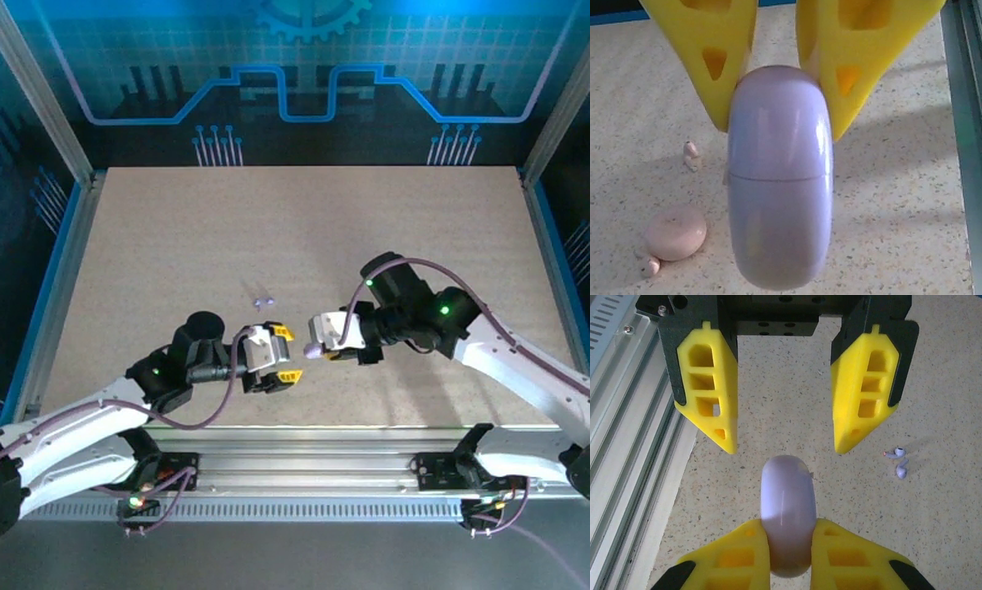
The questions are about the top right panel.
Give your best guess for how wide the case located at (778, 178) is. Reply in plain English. Approximately 0.8 in.
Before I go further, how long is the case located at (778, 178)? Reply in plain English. 1.7 in end to end.
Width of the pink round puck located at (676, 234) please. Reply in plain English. 2.0 in
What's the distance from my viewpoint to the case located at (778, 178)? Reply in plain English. It's 2.8 in away.
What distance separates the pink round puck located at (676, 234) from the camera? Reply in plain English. Somewhere near 12.6 in.
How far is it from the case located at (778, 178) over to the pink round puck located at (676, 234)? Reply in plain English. The distance is about 10.1 in.
